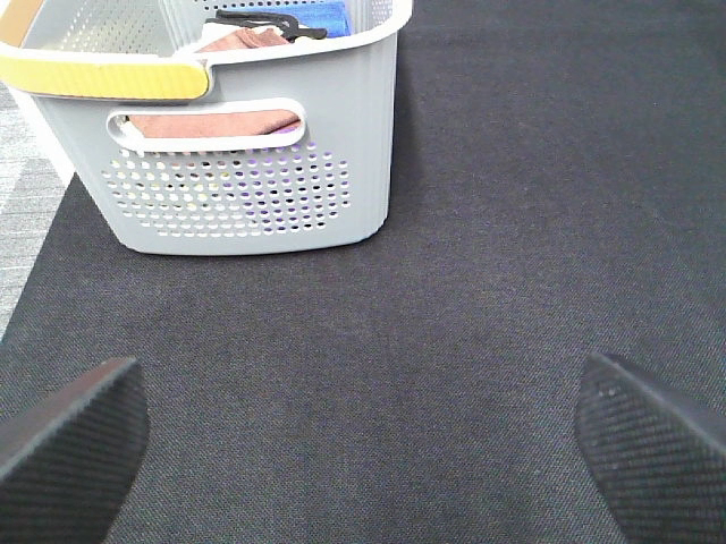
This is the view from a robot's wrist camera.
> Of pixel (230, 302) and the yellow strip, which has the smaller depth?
Between the yellow strip and pixel (230, 302), the nearer to the camera turns out to be the yellow strip.
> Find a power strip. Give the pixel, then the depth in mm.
The camera can't see the power strip from here.
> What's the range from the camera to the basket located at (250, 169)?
The range from the camera to the basket located at (250, 169) is 361 mm.
